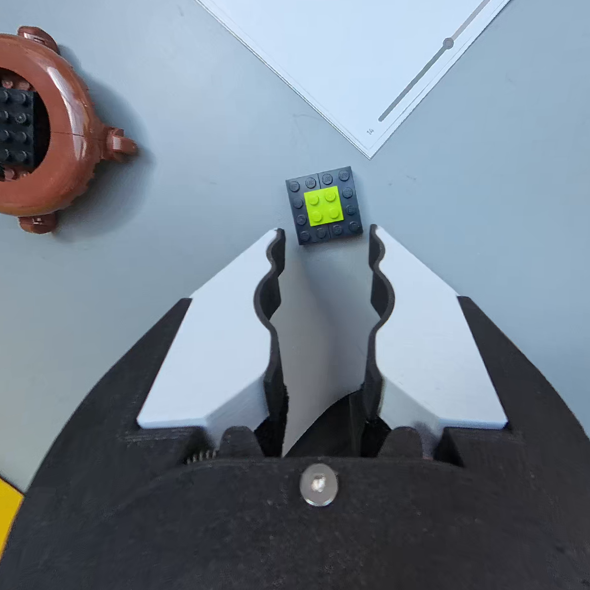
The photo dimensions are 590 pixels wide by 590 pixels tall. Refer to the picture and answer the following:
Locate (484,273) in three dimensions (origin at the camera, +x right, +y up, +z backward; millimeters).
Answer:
(96, 11, -153)

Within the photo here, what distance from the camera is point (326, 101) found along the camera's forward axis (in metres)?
0.146

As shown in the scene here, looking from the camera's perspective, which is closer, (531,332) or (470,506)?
(470,506)

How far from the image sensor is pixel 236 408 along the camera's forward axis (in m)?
0.072

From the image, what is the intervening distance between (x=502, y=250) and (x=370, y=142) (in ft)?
0.277

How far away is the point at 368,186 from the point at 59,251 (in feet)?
0.558

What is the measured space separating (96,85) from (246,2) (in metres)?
0.086

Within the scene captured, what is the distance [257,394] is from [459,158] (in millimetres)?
141

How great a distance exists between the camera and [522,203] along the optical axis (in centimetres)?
14.2

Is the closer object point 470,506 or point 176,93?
point 470,506

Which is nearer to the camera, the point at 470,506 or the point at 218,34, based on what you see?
the point at 470,506

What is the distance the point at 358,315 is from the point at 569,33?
0.163 meters

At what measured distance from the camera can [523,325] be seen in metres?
0.156

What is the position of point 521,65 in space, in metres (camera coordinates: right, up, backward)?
(0.104, 0.106, -0.127)

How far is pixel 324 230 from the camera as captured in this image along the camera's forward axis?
14.1 centimetres

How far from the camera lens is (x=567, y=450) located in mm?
56

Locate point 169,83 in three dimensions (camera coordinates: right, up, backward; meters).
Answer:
(-0.062, 0.106, -0.157)

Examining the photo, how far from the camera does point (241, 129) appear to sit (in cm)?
15.7

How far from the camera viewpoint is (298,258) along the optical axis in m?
0.168

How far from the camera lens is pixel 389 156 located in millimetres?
148

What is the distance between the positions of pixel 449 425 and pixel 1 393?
25.5cm
